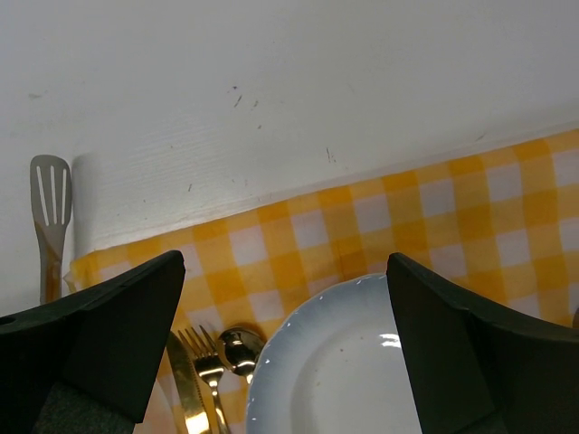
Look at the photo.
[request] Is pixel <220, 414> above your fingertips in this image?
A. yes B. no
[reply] B
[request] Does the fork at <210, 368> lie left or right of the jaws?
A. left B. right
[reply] A
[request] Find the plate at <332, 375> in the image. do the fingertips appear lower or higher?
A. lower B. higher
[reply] B
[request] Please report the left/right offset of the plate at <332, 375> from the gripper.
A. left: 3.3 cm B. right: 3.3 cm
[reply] B
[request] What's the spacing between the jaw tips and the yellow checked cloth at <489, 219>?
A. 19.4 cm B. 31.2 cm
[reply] A
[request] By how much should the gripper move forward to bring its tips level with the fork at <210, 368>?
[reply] 0.5 cm.
